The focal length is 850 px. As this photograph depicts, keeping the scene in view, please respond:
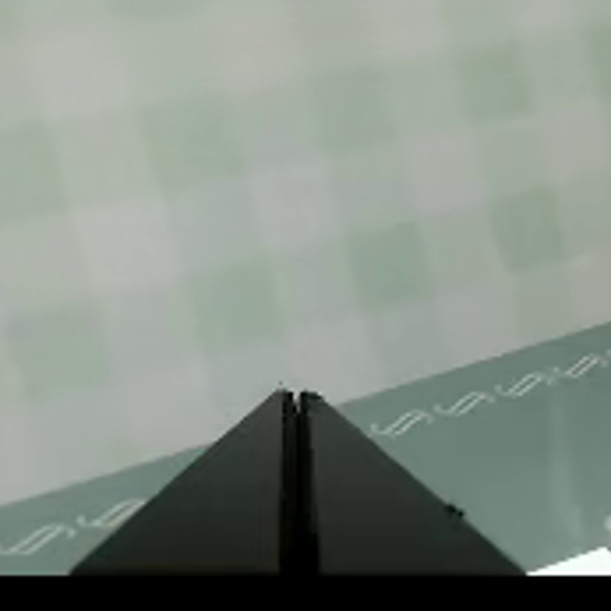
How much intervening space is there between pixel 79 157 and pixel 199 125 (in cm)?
5.4

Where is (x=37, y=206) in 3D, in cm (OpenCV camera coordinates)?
(-11.2, -4.1, 35.4)

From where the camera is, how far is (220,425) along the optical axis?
0.380 meters

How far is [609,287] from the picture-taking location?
444 millimetres

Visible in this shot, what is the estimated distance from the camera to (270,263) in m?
0.386

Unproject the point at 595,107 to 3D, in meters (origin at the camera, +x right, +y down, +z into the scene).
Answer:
(0.152, -0.104, 0.442)

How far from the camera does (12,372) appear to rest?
352mm

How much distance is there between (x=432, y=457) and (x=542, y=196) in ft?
0.471

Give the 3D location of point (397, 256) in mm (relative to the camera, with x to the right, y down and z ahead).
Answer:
(44, -24, 406)

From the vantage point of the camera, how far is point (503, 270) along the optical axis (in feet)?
1.392

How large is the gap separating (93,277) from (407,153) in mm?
159

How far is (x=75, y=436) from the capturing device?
0.361 m

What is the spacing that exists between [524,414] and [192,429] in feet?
0.556

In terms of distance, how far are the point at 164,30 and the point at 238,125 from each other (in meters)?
0.052

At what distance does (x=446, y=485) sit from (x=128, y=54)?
0.250 metres

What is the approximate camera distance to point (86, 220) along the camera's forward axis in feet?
1.182

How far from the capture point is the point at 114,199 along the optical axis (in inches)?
14.32

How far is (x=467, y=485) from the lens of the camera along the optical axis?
420 mm
